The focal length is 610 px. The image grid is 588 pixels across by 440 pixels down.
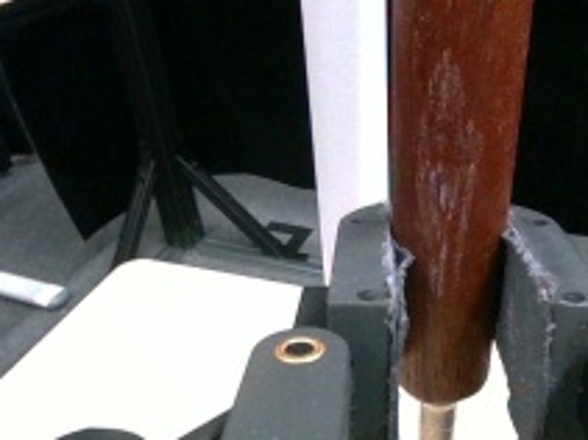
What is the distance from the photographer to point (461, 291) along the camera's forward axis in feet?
0.30

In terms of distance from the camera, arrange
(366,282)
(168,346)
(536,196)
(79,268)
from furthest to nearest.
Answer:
(79,268) > (536,196) > (168,346) > (366,282)

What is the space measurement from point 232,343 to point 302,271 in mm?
1104

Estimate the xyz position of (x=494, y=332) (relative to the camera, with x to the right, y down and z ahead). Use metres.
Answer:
(0.034, 0.019, 0.099)

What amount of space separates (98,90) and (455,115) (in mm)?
1545

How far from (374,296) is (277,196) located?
1.91 metres

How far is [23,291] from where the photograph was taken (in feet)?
5.47

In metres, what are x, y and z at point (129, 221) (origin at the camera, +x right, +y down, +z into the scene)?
(-0.401, 0.004, 1.596)

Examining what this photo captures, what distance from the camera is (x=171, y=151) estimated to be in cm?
161.7

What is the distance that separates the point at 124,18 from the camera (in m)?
1.41

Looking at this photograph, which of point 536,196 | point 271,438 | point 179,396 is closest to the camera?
point 271,438

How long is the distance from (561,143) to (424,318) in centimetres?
126.5

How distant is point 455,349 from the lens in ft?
0.32

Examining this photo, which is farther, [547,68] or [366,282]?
[547,68]

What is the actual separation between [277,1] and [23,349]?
3.282 ft

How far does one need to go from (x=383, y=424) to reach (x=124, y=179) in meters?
1.65

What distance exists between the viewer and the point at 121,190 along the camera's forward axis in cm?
166.9

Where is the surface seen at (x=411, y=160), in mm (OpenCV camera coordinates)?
(17, -9, 85)

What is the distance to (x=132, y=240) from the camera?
5.225 feet

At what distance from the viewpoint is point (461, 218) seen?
85mm

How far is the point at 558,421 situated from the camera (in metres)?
0.07

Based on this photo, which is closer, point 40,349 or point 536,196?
point 40,349

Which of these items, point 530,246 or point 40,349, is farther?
point 40,349
